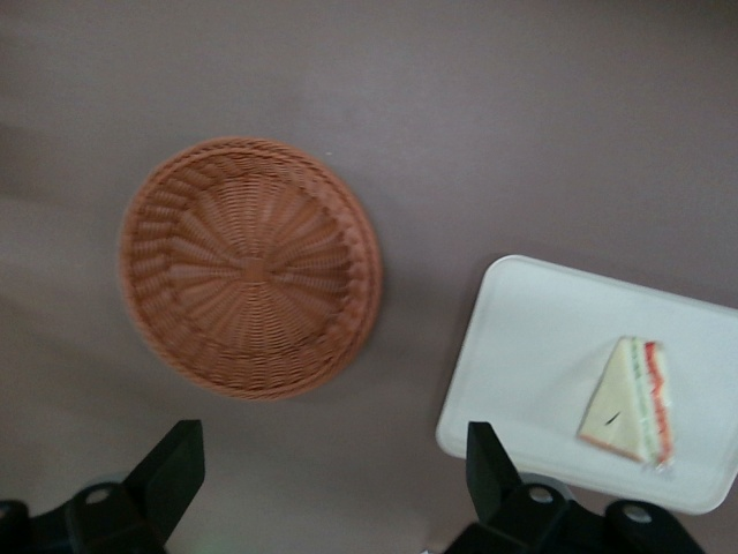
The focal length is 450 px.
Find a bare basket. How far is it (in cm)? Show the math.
Pixel: (248, 266)
Endpoints: (186, 150), (315, 386)
Apparent size = √((315 − 186)² + (386 − 150)²) = 269 px
Real size ≈ 29.1 cm
Depth = focal length × real size ÷ apparent size = 450 × 29.1 ÷ 269 = 48.7 cm
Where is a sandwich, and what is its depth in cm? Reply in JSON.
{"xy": [633, 399], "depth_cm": 49.1}
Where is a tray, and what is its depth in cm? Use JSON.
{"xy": [519, 347], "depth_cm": 54.7}
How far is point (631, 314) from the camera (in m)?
0.532
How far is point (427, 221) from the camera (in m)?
0.522
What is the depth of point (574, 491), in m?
0.585
